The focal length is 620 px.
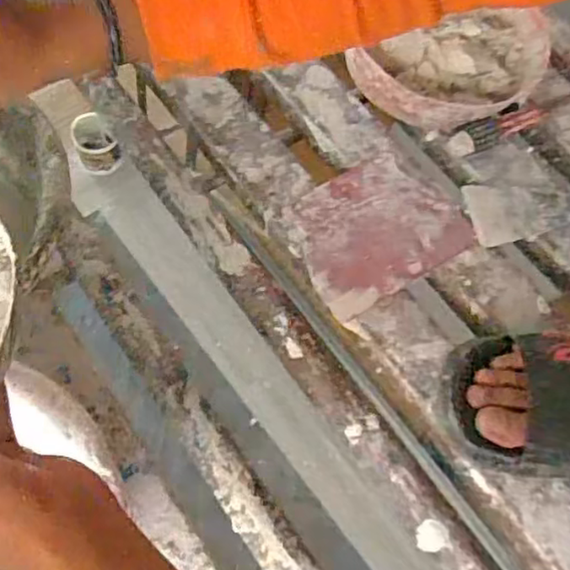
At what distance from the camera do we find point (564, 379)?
1.882 ft

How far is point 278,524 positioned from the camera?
1.793ft

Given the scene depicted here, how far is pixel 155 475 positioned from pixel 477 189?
1.413 ft

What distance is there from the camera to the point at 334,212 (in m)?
0.634

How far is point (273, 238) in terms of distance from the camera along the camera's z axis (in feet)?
2.060

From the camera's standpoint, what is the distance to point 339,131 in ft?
2.205

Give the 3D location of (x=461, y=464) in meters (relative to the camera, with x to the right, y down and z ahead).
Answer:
(0.145, 0.150, 0.578)

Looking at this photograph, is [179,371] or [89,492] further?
[179,371]

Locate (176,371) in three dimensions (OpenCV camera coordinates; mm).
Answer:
(-102, 79, 574)

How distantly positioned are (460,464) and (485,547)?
66 millimetres

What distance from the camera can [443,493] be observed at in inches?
22.49

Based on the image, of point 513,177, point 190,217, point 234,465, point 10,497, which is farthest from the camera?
point 513,177

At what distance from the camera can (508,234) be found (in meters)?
0.658

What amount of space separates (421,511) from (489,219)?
11.30 inches

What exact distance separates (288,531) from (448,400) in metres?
0.174

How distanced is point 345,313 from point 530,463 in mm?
190

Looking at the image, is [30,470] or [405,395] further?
[405,395]

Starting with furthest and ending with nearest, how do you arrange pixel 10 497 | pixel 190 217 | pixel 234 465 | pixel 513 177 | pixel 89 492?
pixel 513 177 > pixel 190 217 > pixel 234 465 > pixel 89 492 > pixel 10 497

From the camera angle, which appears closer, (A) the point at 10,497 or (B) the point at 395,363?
(A) the point at 10,497

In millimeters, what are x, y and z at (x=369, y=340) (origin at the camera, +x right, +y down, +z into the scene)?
(75, 49, 607)

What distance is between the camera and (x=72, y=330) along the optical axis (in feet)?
1.898

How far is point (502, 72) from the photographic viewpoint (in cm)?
68.2

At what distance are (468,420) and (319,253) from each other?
19.2 centimetres
